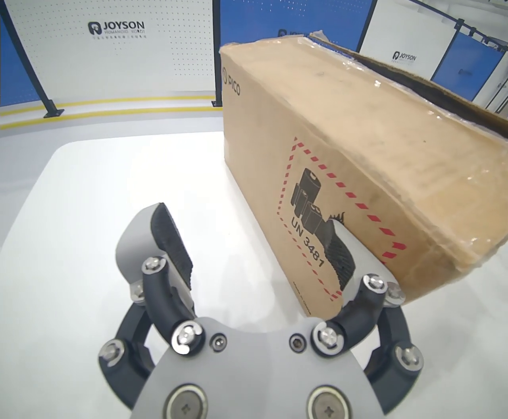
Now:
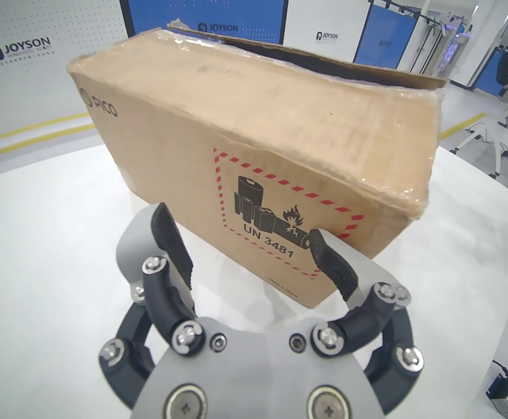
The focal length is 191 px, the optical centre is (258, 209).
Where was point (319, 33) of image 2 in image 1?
[396, 53]
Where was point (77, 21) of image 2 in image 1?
[173, 13]
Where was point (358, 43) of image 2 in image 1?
[436, 68]
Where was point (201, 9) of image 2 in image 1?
[285, 15]
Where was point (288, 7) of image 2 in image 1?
[370, 22]
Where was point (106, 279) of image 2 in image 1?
[202, 259]
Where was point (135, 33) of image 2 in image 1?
[220, 31]
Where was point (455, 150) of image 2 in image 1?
out of view
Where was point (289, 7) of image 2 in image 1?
[372, 22]
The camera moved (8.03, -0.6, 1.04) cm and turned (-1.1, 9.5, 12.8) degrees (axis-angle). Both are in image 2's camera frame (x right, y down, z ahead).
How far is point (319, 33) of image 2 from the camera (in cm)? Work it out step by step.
Same point in image 1: (396, 53)
Lens distortion: too large to triangulate
Depth ≈ 214.8 cm
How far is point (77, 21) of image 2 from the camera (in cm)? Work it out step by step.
Same point in image 1: (173, 13)
Lens distortion: too large to triangulate
Depth ≈ 112.9 cm
